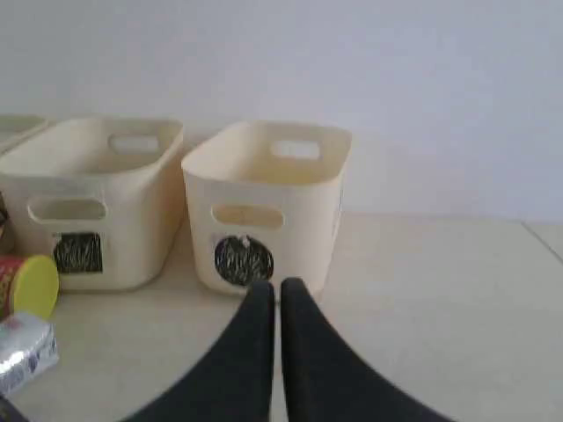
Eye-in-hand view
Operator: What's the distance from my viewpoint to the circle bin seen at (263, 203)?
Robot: 0.438 m
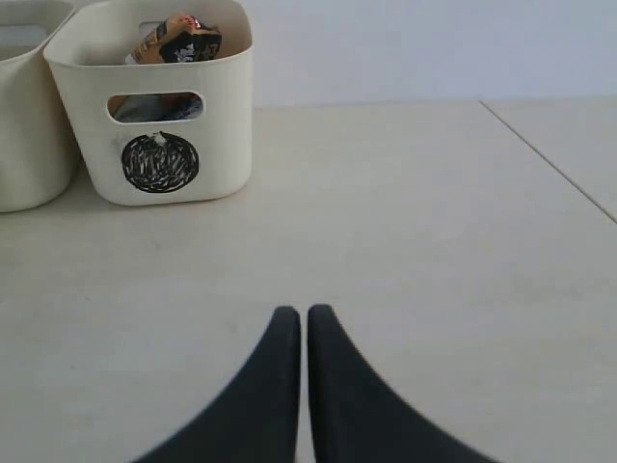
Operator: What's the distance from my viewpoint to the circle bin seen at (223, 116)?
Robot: 0.422 m
